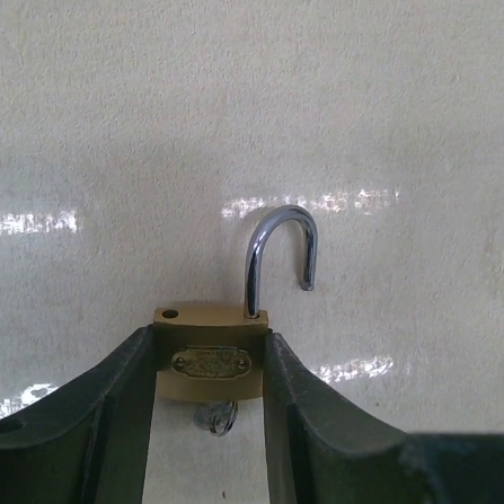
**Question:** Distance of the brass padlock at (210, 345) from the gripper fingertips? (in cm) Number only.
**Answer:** 0.9

